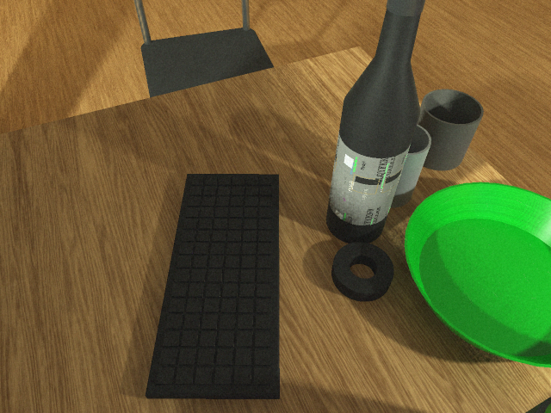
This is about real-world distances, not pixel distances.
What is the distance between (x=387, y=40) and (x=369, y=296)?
27.1 centimetres

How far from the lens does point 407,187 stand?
56.0 centimetres

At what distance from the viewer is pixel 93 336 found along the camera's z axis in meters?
0.468

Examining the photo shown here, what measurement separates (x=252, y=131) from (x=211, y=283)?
289 mm

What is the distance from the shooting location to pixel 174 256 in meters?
0.519

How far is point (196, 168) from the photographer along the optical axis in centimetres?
63.6

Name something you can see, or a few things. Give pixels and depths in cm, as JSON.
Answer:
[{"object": "keyboard", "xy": [221, 293], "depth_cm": 48.7}]

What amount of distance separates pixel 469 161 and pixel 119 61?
2201 millimetres

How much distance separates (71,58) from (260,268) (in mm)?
2361

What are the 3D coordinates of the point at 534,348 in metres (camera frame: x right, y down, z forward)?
(0.274, 0.151, 0.457)

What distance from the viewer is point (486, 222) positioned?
568mm

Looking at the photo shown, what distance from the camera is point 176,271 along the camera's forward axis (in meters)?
0.502

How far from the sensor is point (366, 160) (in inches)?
17.30

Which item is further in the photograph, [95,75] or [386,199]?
[95,75]

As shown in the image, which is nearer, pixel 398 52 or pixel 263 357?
pixel 398 52

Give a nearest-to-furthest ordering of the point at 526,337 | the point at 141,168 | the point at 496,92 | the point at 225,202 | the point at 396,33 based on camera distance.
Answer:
the point at 396,33, the point at 526,337, the point at 225,202, the point at 141,168, the point at 496,92

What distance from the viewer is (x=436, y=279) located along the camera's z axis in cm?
51.2

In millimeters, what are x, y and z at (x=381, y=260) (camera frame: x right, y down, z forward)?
(126, 64, 511)
